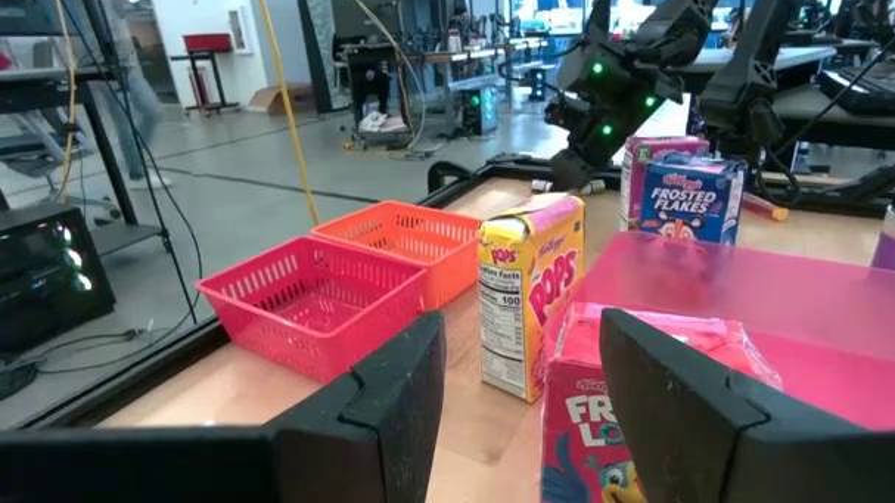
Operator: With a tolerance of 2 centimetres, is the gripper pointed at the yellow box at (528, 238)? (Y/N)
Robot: N.
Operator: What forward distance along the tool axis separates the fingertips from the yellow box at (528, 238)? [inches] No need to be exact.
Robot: 6
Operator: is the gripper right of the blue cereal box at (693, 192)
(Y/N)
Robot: N.
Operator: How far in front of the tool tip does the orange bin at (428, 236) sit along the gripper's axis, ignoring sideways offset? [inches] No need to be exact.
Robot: 15
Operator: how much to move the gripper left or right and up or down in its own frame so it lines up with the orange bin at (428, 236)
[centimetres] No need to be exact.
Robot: left 6, then down 11
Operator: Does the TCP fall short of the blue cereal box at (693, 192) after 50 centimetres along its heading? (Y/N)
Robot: N.
